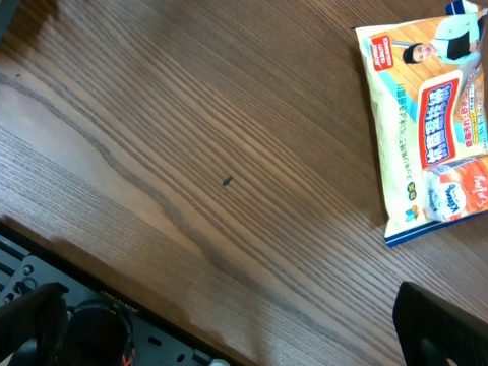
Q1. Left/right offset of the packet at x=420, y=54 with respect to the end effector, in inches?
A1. 6.6 in right, more or less.

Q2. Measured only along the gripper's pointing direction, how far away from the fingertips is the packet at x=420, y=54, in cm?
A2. Roughly 23.7 cm.

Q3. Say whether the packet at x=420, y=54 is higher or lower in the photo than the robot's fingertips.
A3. The packet at x=420, y=54 is higher in the photo.

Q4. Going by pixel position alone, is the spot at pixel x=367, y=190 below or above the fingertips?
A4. In the 2D image, the spot at pixel x=367, y=190 is above the fingertips.

